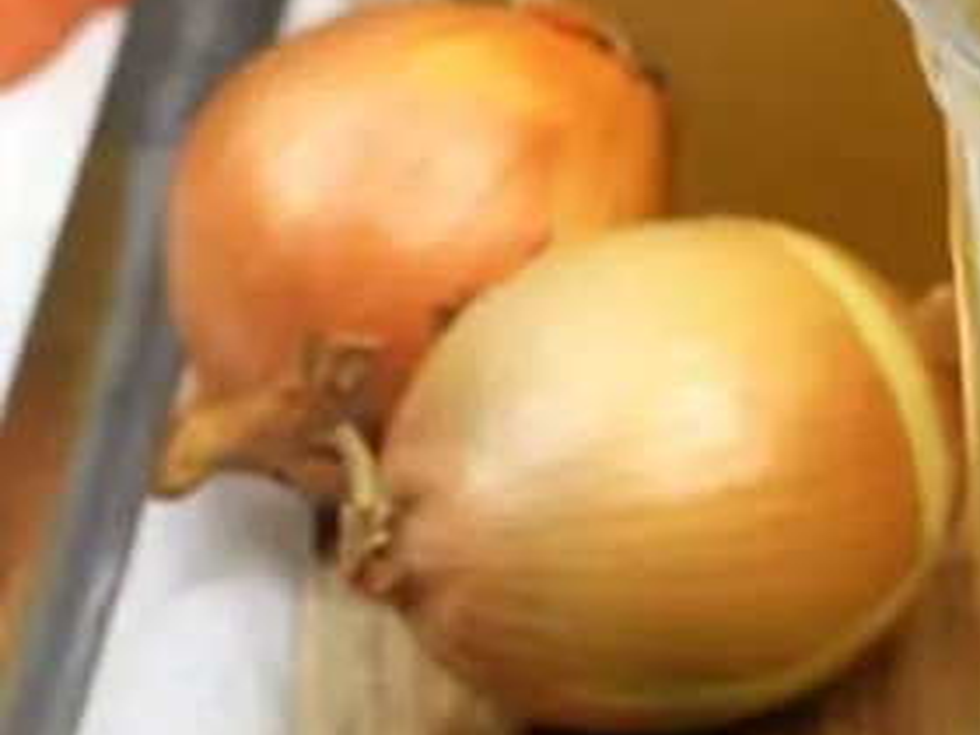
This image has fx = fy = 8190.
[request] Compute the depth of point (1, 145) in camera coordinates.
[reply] Approximately 0.802 metres
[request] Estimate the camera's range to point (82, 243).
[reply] Approximately 0.789 metres
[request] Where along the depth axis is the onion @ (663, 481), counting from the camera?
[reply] Approximately 0.712 metres
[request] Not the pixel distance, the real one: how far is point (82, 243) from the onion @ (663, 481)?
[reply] Approximately 0.101 metres
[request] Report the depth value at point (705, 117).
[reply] Approximately 0.801 metres
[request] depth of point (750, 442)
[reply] Approximately 0.716 metres
